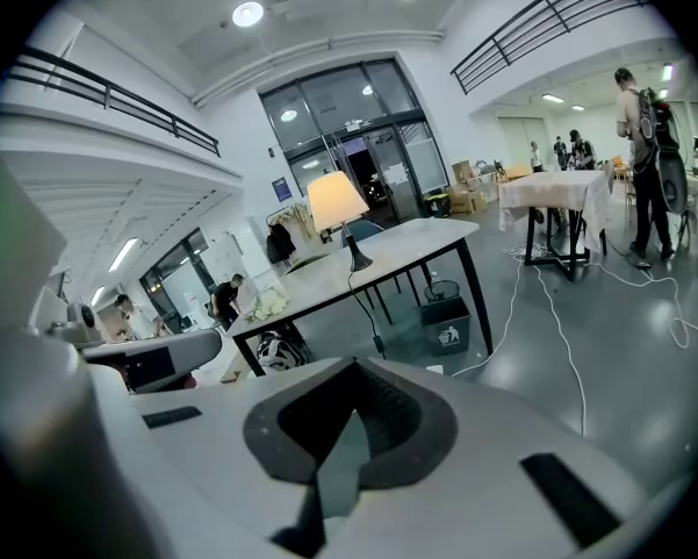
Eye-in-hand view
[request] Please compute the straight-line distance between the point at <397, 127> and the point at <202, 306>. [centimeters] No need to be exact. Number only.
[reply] 634
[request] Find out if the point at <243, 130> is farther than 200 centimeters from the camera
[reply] yep
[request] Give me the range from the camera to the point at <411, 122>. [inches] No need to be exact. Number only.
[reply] 122
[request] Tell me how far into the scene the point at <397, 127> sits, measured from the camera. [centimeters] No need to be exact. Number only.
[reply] 312
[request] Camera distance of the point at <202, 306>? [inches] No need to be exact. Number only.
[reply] 144
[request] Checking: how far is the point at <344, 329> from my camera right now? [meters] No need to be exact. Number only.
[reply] 1.61
